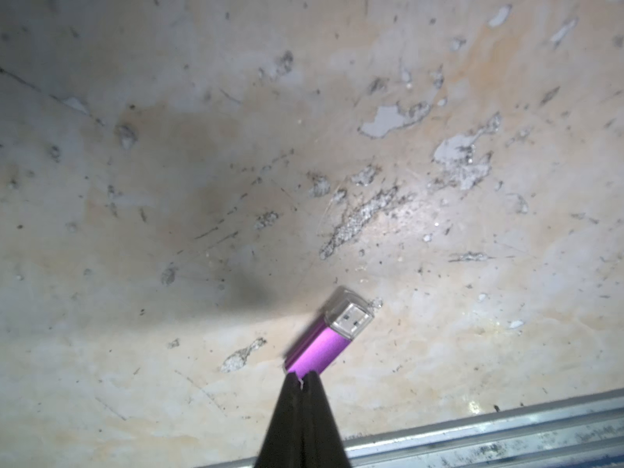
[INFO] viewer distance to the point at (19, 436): 13.9 cm
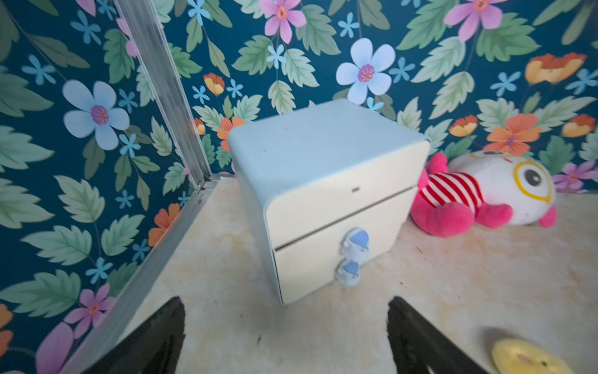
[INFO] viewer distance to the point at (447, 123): 34.8 cm
